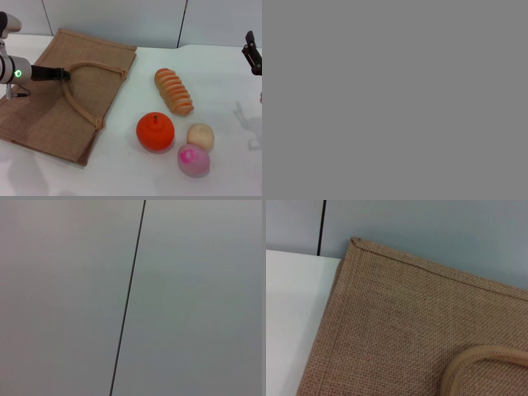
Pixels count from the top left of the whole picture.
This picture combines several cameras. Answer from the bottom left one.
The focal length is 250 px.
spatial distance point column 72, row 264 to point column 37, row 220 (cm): 18.6
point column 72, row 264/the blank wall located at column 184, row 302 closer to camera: blank wall located at column 184, row 302
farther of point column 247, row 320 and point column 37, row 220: point column 37, row 220
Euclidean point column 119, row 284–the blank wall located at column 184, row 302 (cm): 14.6
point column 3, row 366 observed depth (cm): 50.1
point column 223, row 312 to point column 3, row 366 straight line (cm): 44.9
